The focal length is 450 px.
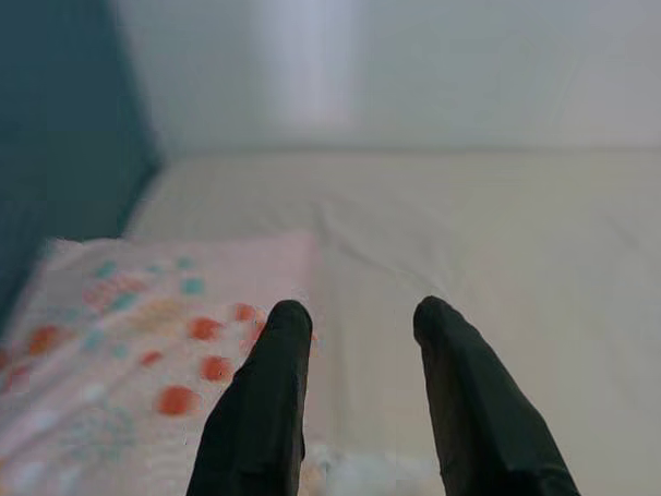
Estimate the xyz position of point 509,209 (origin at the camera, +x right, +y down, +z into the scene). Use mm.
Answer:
(336, -71, 831)

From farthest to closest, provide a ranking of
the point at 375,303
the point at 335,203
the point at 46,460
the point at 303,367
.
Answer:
the point at 335,203
the point at 375,303
the point at 46,460
the point at 303,367

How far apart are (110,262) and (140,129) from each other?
0.481m

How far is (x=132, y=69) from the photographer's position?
0.872 meters

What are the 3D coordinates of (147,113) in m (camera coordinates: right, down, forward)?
(-0.381, -0.280, 0.927)

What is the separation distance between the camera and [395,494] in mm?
442

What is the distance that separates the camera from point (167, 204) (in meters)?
0.854

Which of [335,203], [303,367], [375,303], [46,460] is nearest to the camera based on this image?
[303,367]

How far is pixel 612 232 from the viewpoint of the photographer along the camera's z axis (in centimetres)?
78.6

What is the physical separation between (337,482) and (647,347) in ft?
1.473

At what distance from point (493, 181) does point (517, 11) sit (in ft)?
1.063

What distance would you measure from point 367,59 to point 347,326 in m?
0.570

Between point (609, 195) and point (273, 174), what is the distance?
66.7 centimetres

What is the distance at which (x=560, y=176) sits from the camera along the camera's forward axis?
3.013ft

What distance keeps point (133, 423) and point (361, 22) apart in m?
0.800

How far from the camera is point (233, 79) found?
2.980ft

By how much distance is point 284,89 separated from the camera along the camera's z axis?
928mm

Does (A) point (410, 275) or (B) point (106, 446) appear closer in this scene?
(B) point (106, 446)

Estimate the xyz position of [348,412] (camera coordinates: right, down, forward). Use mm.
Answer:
(21, 191, 513)

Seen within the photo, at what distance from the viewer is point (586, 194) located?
87.0 centimetres

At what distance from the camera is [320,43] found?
34.66 inches

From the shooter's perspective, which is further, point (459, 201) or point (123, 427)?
point (459, 201)
